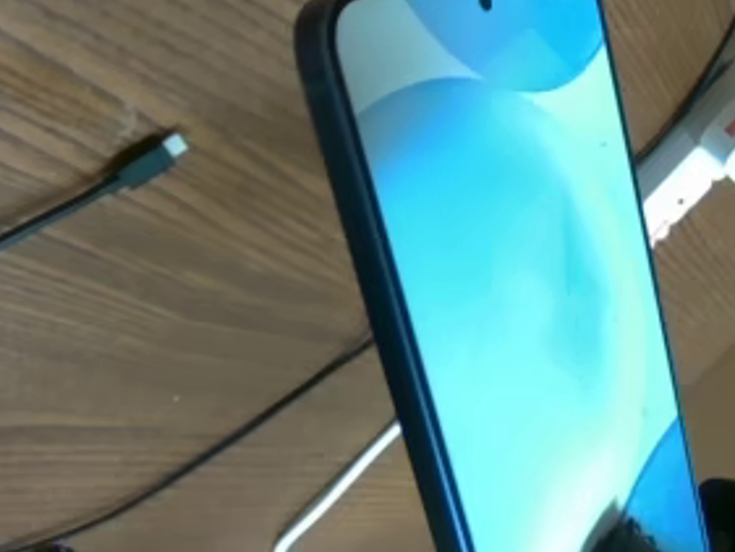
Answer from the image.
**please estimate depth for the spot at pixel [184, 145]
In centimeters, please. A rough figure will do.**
About 34 cm from the camera.

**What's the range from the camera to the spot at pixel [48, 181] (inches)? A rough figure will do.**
Its depth is about 13 in.

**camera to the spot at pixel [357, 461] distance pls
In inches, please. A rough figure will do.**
Looks like 24 in.

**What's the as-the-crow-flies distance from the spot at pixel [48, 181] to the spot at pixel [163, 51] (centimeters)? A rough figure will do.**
Just about 6 cm.

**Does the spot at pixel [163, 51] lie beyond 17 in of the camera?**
no

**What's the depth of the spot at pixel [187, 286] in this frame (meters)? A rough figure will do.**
The depth is 0.40 m.

